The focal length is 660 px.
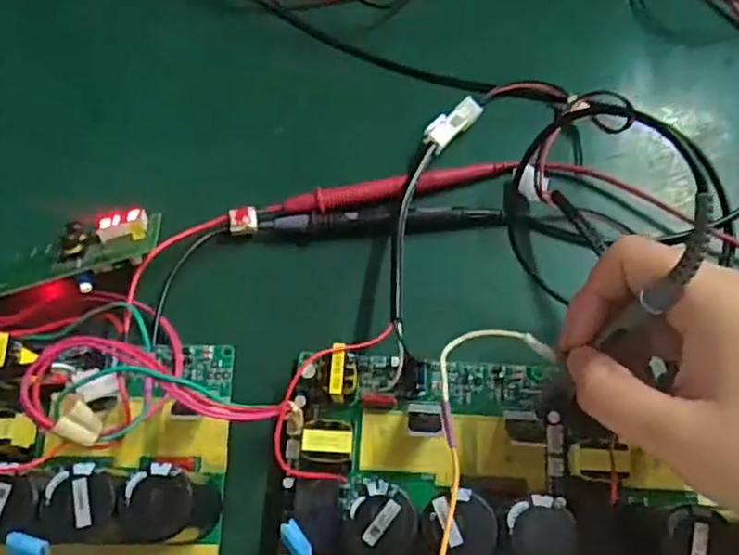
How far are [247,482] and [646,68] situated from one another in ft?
1.08

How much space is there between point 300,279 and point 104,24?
0.22 metres

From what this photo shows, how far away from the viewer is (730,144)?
1.224 ft

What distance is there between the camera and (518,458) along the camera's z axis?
1.037 ft

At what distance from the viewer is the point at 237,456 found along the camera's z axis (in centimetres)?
31.9

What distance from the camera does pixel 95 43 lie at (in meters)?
0.44

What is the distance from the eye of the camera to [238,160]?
0.48 m

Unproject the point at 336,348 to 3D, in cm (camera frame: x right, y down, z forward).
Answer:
(-1.5, 3.2, 30.2)

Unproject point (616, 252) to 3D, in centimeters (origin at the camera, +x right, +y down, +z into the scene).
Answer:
(9.6, -1.0, 25.7)

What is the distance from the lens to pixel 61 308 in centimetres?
33.5

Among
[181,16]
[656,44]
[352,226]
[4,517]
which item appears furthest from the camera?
[181,16]

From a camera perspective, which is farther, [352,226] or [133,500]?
[352,226]

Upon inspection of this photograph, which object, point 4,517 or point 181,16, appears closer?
point 4,517

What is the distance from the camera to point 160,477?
26.5cm

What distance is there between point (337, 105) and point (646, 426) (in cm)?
33.0

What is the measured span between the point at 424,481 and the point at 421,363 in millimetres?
56

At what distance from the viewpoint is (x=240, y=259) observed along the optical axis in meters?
0.37

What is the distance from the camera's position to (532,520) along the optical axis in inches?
10.18

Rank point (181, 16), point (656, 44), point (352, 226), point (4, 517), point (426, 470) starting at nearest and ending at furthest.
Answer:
point (4, 517) → point (426, 470) → point (352, 226) → point (656, 44) → point (181, 16)

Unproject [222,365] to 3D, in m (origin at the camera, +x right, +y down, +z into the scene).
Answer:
(-0.074, 0.044, 0.334)

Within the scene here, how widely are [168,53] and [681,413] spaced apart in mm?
390

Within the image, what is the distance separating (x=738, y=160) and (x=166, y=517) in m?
0.34
